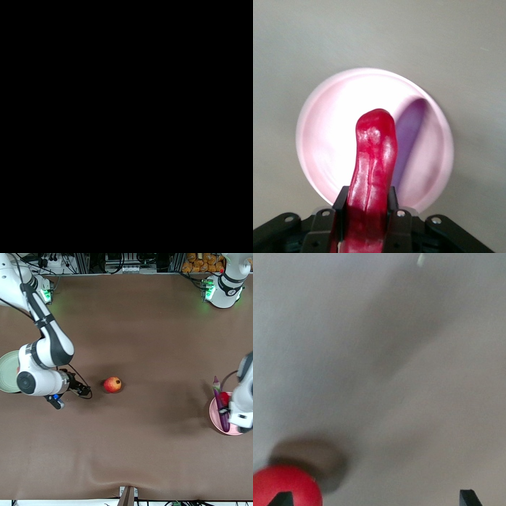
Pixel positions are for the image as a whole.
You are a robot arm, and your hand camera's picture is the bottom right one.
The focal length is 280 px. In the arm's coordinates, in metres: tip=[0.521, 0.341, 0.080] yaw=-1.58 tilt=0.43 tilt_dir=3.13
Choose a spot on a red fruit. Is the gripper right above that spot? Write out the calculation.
Red fruit: at (298, 488)
Spot straight below the gripper: (381, 413)
Offset right in the image: about -0.070 m
Offset up in the image: about -0.051 m
Image right, in the arm's axes = (cos(yaw), sin(yaw)) = (cos(-1.58), sin(-1.58)) = (-0.009, -1.000)
Image up, in the arm's axes = (-sin(yaw), cos(yaw)) = (1.000, -0.009)
Move = offset right * image right + offset up * image up = -0.070 * (-0.009, -1.000) + (-0.051) * (1.000, -0.009) = (-0.050, 0.070) m
New position = tip + move = (0.521, 0.341) + (-0.050, 0.070) = (0.471, 0.411) m
Distance to move = sqrt((-0.050)^2 + 0.070^2) = 0.086 m
Lined up (within 0.02 m)? 0.086 >= 0.02, so no
